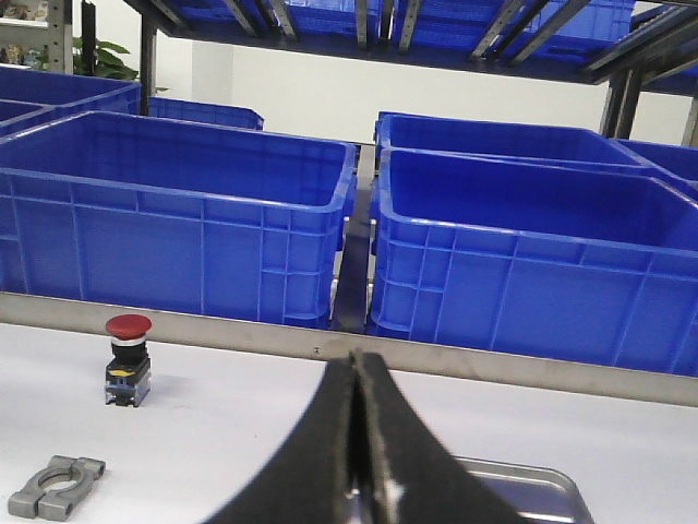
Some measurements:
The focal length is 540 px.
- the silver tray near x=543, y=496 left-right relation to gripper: Right.
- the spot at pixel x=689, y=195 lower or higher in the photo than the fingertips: Higher.
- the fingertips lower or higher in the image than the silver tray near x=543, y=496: Higher.
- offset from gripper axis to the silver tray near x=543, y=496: Right 6.0 inches; down 10.3 inches.
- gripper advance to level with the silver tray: 9.3 inches.
